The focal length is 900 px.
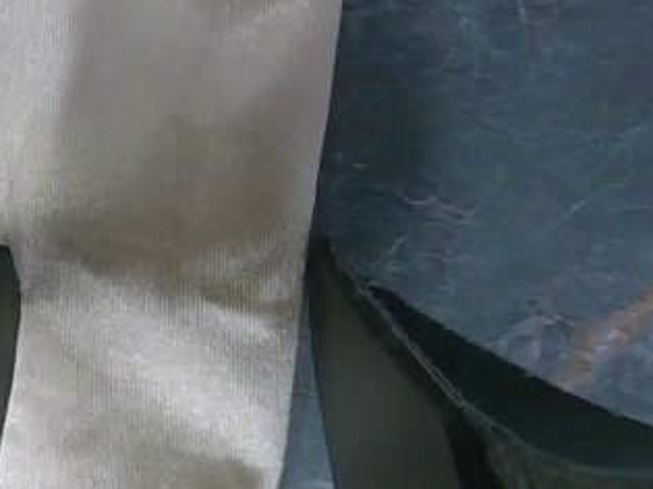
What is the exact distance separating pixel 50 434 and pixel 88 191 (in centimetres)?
4.9

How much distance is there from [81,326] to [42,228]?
0.062ft

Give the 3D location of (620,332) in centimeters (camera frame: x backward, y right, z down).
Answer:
(-17.1, 5.1, 1.5)

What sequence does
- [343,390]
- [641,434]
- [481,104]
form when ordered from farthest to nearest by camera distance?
[481,104] > [343,390] > [641,434]

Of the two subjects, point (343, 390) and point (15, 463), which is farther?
point (15, 463)

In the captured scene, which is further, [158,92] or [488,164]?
[488,164]

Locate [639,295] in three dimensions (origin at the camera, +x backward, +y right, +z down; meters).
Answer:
(-0.168, 0.053, 0.008)

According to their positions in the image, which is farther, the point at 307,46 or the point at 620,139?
the point at 620,139

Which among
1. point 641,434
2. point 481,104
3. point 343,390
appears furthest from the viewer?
point 481,104

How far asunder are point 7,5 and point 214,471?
0.089 meters

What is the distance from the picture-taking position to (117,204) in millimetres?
139

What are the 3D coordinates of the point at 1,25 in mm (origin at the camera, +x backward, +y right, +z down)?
(-127, -49, -33)

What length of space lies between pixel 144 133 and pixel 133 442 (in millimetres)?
58

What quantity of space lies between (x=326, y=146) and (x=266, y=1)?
1.12 inches

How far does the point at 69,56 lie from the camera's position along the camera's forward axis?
130mm

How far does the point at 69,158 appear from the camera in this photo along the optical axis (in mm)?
136

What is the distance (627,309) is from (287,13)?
8.3 centimetres

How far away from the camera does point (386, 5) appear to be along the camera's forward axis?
13.8cm

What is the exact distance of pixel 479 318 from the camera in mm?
165

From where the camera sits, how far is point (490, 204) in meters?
0.156

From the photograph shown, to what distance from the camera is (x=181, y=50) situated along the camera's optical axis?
0.130 meters

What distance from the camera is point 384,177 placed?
0.151m

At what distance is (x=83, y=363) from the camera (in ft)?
0.499
